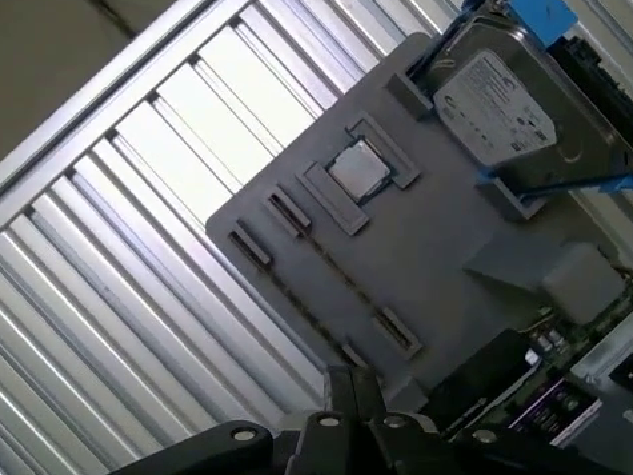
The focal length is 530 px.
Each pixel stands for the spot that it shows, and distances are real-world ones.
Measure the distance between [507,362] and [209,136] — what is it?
0.791 feet

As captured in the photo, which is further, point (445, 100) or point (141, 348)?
point (141, 348)

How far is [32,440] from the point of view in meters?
0.372

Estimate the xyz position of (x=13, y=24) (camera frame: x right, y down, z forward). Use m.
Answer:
(-0.616, -0.432, 1.043)

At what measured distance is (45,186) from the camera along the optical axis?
36.6 centimetres

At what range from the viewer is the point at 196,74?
364mm

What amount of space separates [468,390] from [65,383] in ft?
0.897

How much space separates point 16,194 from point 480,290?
1.090 ft

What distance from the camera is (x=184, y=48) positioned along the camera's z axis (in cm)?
36.2

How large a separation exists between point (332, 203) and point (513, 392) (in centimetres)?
16.0

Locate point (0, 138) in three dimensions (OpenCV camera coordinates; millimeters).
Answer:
(-645, -203, 1055)

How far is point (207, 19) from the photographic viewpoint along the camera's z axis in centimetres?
36.2

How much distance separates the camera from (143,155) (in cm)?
36.7

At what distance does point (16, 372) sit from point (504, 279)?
334 mm

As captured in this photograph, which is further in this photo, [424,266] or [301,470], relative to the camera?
[424,266]

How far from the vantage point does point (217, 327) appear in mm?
373

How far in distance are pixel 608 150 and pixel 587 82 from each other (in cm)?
3.2

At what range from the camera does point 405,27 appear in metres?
0.366

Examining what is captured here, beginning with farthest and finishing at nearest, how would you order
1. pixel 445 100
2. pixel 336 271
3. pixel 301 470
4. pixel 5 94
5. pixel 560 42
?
pixel 5 94
pixel 336 271
pixel 445 100
pixel 560 42
pixel 301 470

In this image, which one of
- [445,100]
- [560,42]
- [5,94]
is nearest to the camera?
[560,42]

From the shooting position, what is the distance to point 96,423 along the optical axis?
37.3cm

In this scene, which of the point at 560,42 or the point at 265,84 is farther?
the point at 265,84

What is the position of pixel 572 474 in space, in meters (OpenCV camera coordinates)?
(0.045, 0.041, 0.093)
